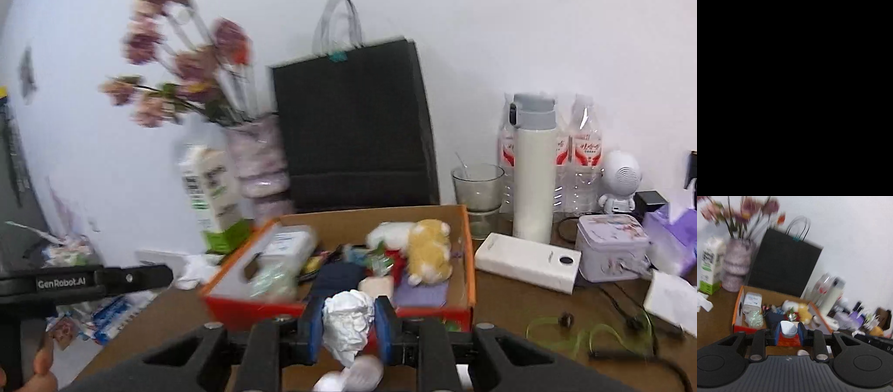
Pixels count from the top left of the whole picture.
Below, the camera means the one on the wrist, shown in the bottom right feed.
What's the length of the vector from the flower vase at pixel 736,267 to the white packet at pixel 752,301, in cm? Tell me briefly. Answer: I get 16.6 centimetres.
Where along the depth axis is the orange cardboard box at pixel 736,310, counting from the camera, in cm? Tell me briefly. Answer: Roughly 28.5 centimetres from the viewpoint.
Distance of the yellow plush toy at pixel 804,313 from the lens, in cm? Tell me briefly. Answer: I'd say 45.5 centimetres.
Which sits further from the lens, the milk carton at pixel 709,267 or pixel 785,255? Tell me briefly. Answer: Pixel 785,255 lies farther out.
